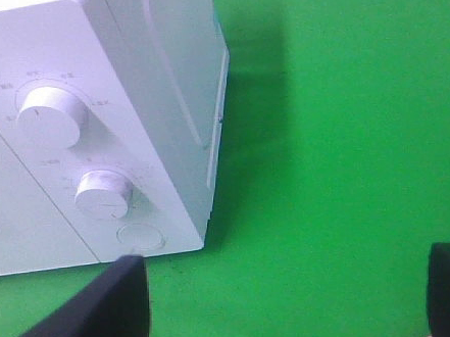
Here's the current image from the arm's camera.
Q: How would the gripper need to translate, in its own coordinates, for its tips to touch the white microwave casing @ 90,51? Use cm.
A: Left: 10.2 cm, up: 2.2 cm, forward: 18.8 cm
